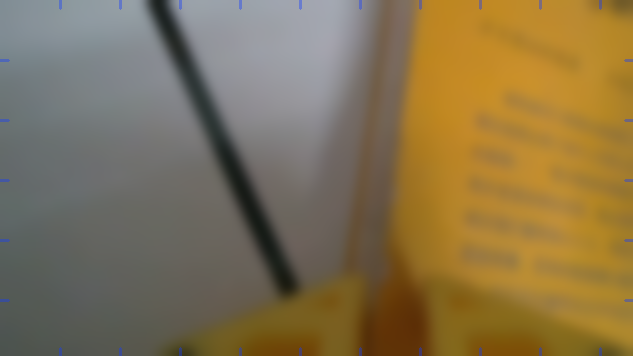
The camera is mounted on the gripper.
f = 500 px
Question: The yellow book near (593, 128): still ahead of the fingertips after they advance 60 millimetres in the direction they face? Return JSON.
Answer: {"answer": false}

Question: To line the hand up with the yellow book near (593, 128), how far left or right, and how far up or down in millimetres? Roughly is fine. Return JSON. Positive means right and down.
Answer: {"right_mm": 50, "down_mm": -14}

